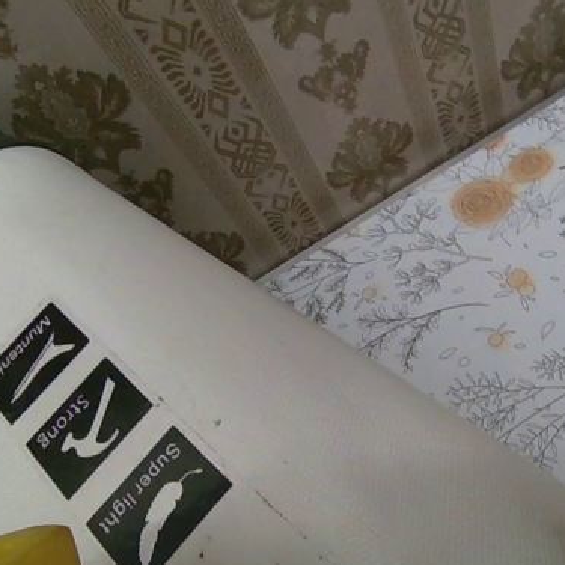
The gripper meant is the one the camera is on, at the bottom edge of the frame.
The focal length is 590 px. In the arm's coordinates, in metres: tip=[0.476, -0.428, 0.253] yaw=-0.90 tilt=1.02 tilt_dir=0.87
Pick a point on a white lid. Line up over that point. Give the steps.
White lid: pixel (332, 485)
Where the gripper would land: (351, 561)
Gap right in the image ≈ -0.003 m
Gap up in the image ≈ 0.014 m
Image right, in the arm's axes = (cos(yaw), sin(yaw)) = (cos(-0.90), sin(-0.90)) = (0.622, -0.783)
Image up, in the arm's axes = (-sin(yaw), cos(yaw)) = (0.783, 0.622)
Move = gap right * image right + gap up * image up = -0.003 * (0.622, -0.783) + 0.014 * (0.783, 0.622) = (0.009, 0.011) m
Target = tip + move = (0.476, -0.428) + (0.009, 0.011) = (0.485, -0.417) m
Length of the move = sqrt(0.009^2 + 0.011^2) = 0.014 m
Lined up to begin with (within 0.02 m)? 0.014 < 0.02, so yes
